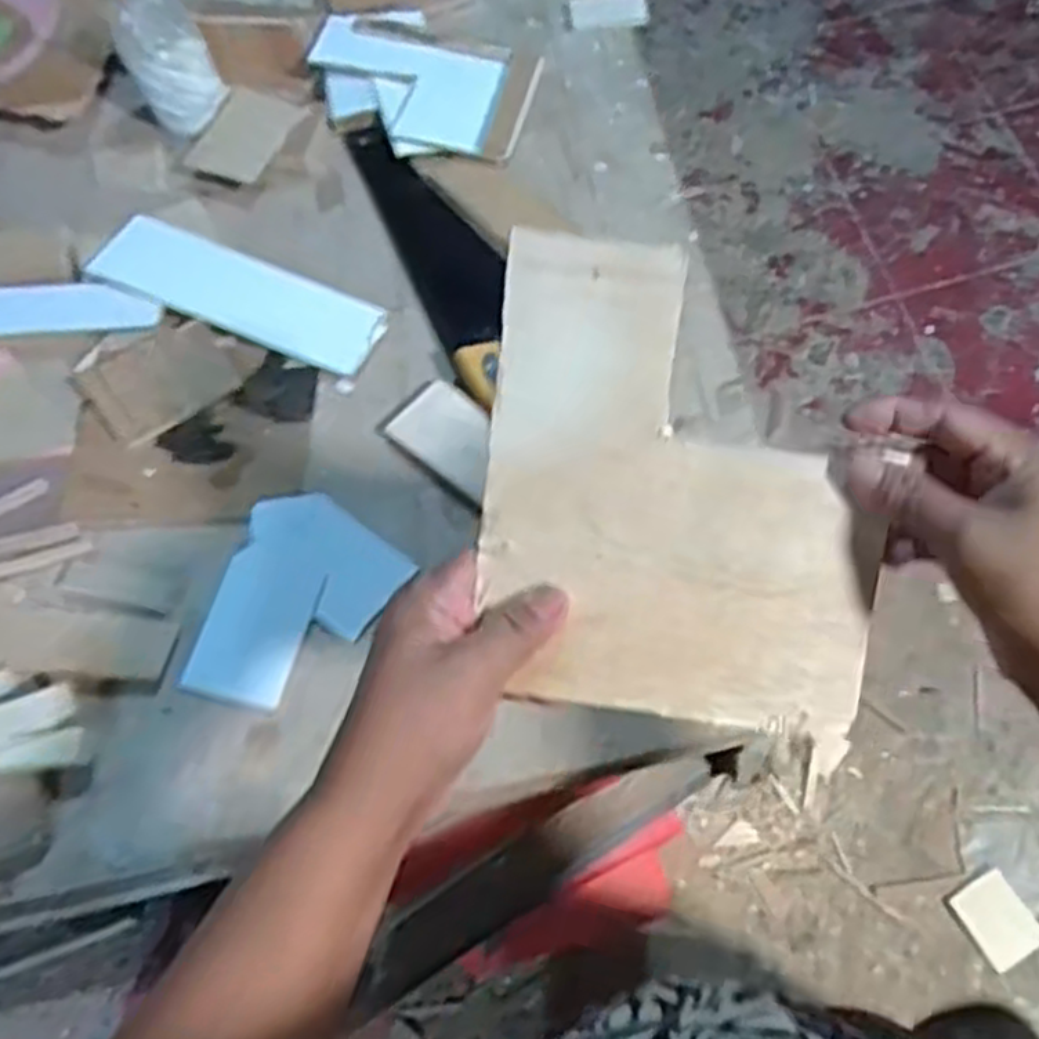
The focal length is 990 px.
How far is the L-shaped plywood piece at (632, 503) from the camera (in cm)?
40.4
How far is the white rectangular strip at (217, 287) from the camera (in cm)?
75.5
